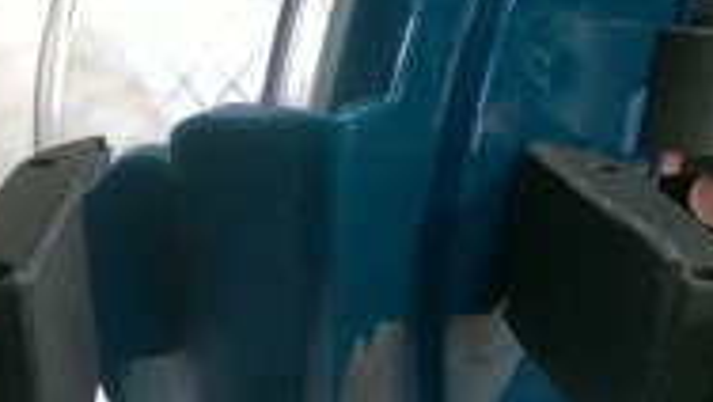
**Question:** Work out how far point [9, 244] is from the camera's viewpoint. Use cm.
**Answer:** Approx. 8.0 centimeters.

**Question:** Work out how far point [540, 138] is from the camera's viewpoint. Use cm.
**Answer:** Approx. 12.1 centimeters.

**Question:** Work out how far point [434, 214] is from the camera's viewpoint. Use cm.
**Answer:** Approx. 9.7 centimeters.

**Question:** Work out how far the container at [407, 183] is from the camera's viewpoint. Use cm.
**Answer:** Approx. 9.2 centimeters.

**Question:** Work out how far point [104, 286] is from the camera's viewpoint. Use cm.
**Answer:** Approx. 9.4 centimeters.

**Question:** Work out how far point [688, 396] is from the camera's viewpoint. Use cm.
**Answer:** Approx. 8.5 centimeters.

